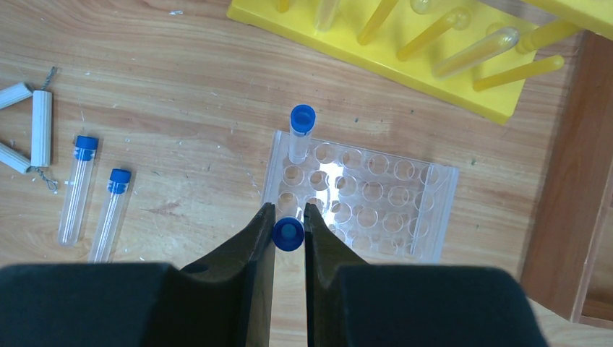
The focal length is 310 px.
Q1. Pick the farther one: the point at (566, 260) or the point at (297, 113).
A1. It would be the point at (566, 260).

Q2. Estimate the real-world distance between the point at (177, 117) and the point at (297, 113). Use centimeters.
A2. They're about 12.7 cm apart.

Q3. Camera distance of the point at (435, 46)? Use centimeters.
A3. Maybe 23.3 cm.

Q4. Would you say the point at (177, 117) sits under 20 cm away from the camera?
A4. no

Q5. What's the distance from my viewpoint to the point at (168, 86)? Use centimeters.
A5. The point at (168, 86) sits about 23.5 cm away.

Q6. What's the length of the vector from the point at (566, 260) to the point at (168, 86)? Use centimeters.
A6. 32.4 cm

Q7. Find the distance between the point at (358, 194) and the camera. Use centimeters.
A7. I'd estimate 24.9 cm.

